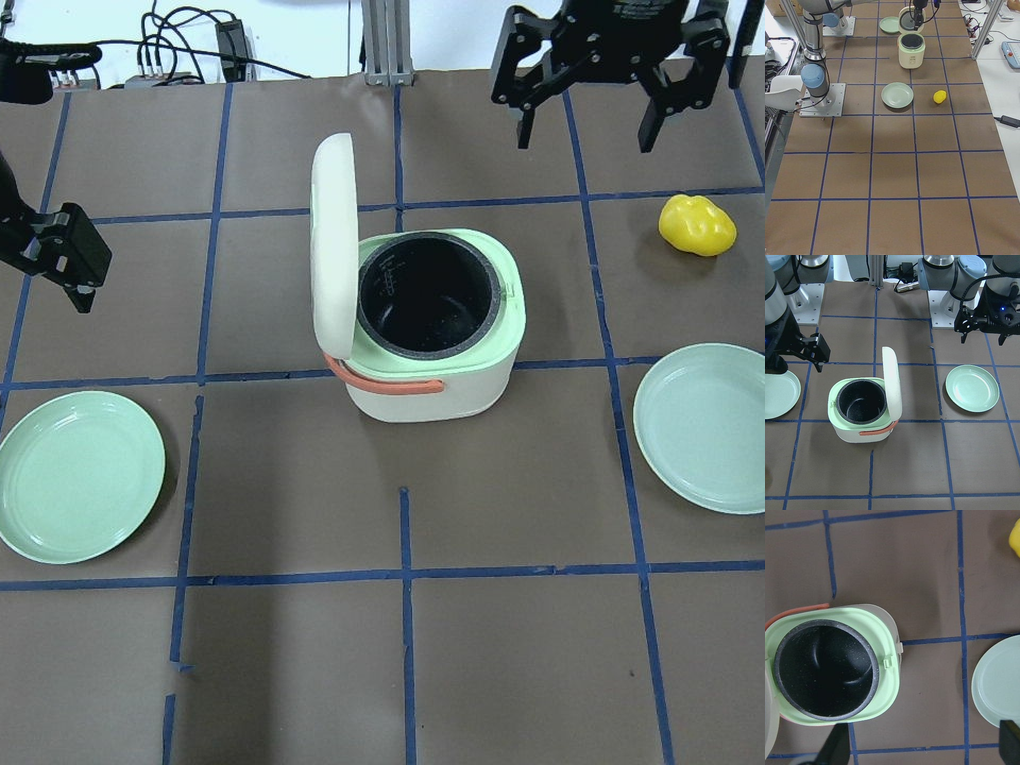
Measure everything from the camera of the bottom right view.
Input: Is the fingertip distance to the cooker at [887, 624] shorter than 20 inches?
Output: yep
